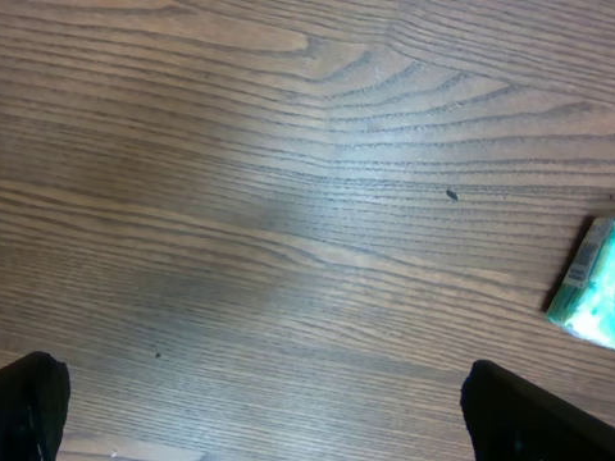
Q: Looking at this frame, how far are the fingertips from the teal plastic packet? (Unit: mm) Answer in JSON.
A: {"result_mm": 262}
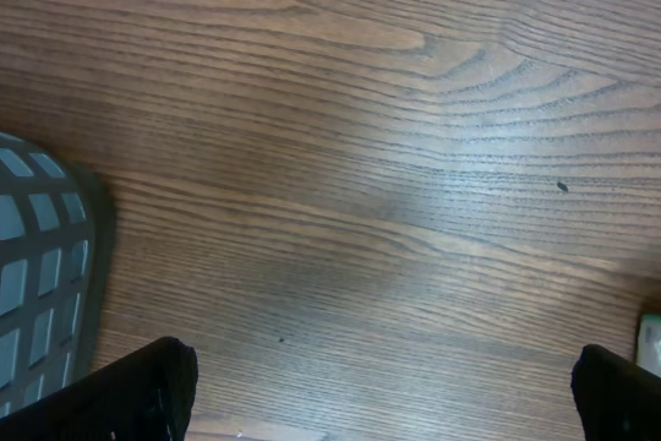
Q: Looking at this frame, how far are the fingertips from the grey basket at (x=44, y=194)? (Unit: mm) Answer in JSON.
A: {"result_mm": 189}
